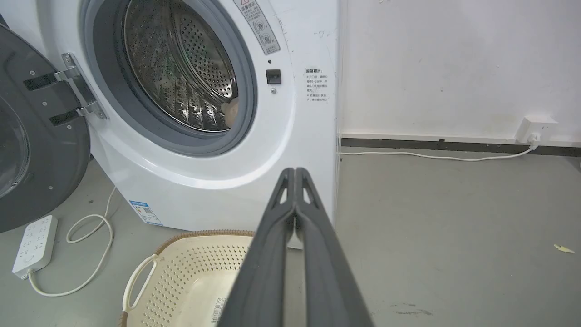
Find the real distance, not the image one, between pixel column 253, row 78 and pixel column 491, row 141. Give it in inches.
37.0
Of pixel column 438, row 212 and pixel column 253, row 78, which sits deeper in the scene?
pixel column 438, row 212
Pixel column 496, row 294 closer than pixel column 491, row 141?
yes
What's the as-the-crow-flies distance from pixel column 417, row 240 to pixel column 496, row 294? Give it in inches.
7.7
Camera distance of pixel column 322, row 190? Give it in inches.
17.1
